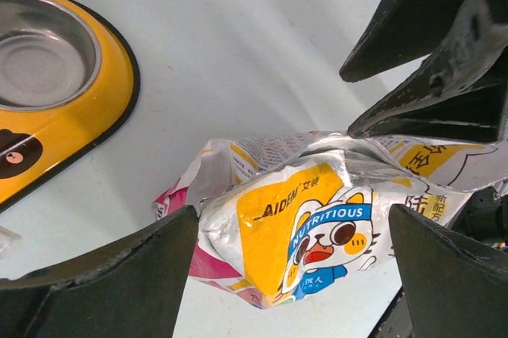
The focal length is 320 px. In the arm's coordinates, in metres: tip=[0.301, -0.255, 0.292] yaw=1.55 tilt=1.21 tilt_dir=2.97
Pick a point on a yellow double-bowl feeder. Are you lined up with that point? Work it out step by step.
Yellow double-bowl feeder: pixel (61, 71)
Spot straight below the gripper: (266, 222)
Error right in the image ≈ -0.192 m
Error up in the image ≈ 0.201 m
Image right, in the arm's axes = (cos(yaw), sin(yaw)) = (cos(1.55), sin(1.55)) = (0.021, 1.000)
Image up, in the arm's axes = (-sin(yaw), cos(yaw)) = (-1.000, 0.021)
Move = error right × image right + error up × image up = -0.192 × (0.021, 1.000) + 0.201 × (-1.000, 0.021) = (-0.205, -0.188) m
New position = tip + move = (0.301, -0.255) + (-0.205, -0.188) = (0.096, -0.443) m
Length of the move = √((-0.205)² + (-0.188)²) = 0.278 m
Lined up (within 0.02 m)? 0.278 ≥ 0.02, so no
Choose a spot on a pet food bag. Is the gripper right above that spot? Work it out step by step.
Pet food bag: pixel (293, 195)
Spot straight below the gripper: (266, 222)
Error right in the image ≈ 0.016 m
Error up in the image ≈ 0.016 m
Image right, in the arm's axes = (cos(yaw), sin(yaw)) = (cos(1.55), sin(1.55)) = (0.021, 1.000)
Image up, in the arm's axes = (-sin(yaw), cos(yaw)) = (-1.000, 0.021)
Move = error right × image right + error up × image up = 0.016 × (0.021, 1.000) + 0.016 × (-1.000, 0.021) = (-0.016, 0.016) m
New position = tip + move = (0.301, -0.255) + (-0.016, 0.016) = (0.285, -0.239) m
Length of the move = √((-0.016)² + 0.016²) = 0.023 m
Lined up (within 0.02 m)? 0.023 ≥ 0.02, so no
